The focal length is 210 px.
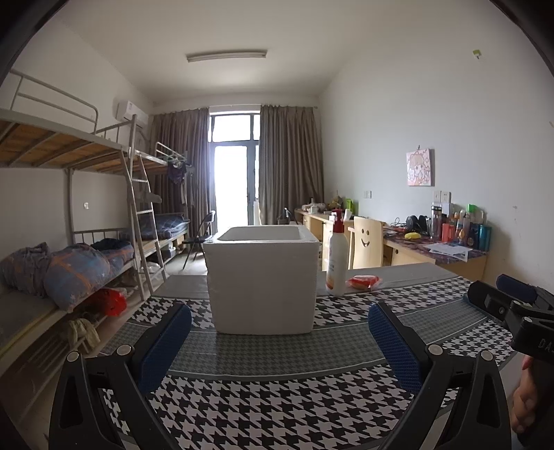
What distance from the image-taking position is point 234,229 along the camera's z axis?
0.453 meters

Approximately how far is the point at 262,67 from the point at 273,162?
1.775m

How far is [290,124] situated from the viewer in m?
3.803

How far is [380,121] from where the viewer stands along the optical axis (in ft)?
6.339

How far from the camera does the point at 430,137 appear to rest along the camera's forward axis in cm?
126.1

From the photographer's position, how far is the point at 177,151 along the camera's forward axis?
11.756 feet

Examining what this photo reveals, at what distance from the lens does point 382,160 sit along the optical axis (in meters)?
1.988

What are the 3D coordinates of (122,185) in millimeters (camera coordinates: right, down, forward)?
(-2515, -702, 2791)

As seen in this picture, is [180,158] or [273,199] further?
[273,199]

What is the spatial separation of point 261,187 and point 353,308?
3.597m

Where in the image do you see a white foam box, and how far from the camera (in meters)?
(262, 277), 0.310 meters

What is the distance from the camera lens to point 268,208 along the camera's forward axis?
3.911 meters

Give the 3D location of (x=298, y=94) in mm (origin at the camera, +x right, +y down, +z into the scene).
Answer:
(417, -2652, 3757)

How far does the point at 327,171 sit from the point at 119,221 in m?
3.631

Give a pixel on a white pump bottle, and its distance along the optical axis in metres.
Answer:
[336,260], 0.461 metres

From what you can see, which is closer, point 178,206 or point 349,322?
point 349,322

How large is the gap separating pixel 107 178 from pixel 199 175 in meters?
1.680

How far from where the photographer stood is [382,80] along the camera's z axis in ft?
5.622

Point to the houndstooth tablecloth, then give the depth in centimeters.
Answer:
[277,410], 17.2 centimeters

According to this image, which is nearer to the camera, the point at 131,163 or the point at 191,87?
the point at 131,163

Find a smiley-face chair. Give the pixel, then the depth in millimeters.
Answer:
[364,246], 1352 millimeters
